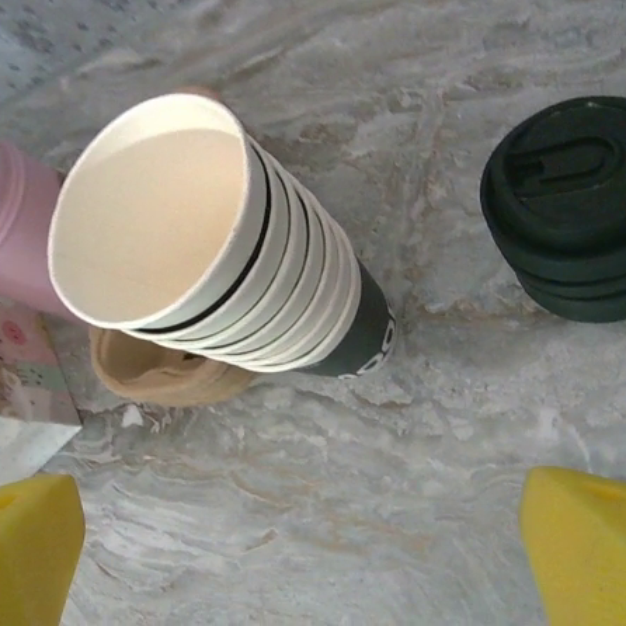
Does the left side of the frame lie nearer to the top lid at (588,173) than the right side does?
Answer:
no
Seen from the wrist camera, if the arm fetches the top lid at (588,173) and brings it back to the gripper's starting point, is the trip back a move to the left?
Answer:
yes
